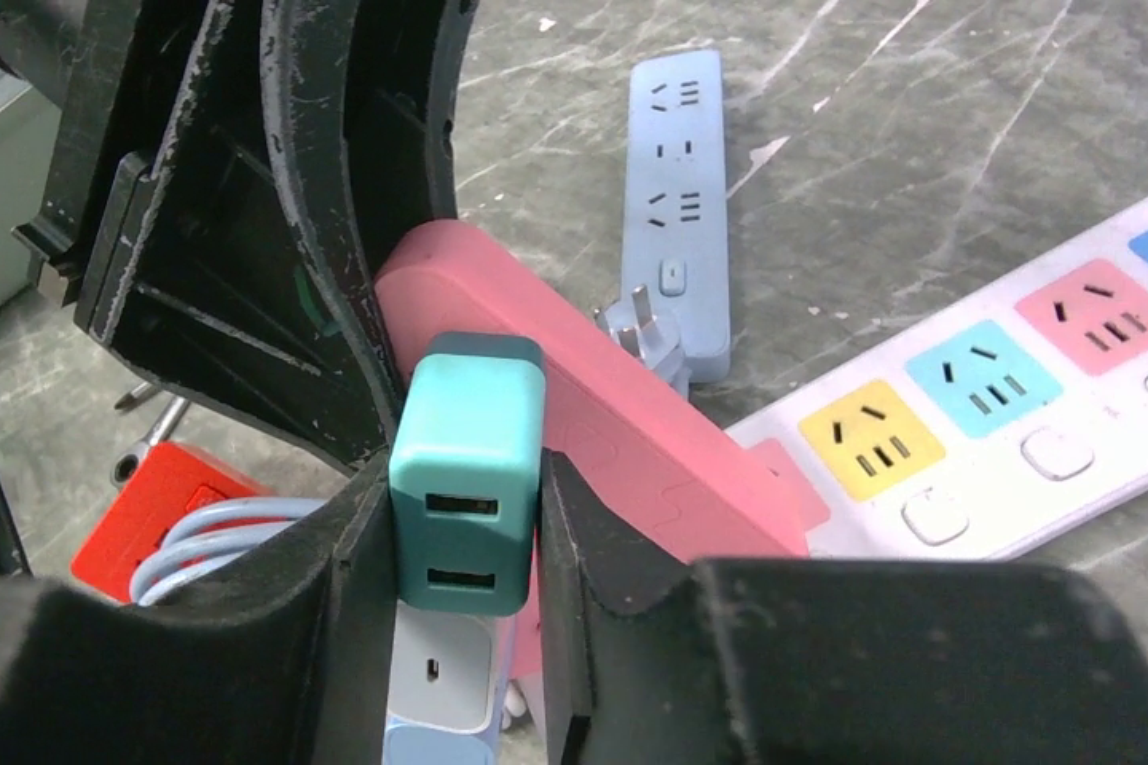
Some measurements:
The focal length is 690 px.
Operator: Checking: how far is the plug seen at (463,469) from the white power strip seen at (975,437)? Roughly is fine.
Robot: 8 in
Operator: Planning a pinch grasp on the plug seen at (463,469): how wide is it? Roughly is fine.
Robot: 1 in
Operator: I'd like the distance from the camera to the white power strip seen at (975,437). Roughly is fine.
Robot: 9 in
Operator: Which object has the greater depth, the plug seen at (463,469) or the light blue power strip seen at (675,246)?
Robot: the light blue power strip
Operator: I'm curious how long the plug seen at (463,469) is. Roughly is fine.
Robot: 2 in
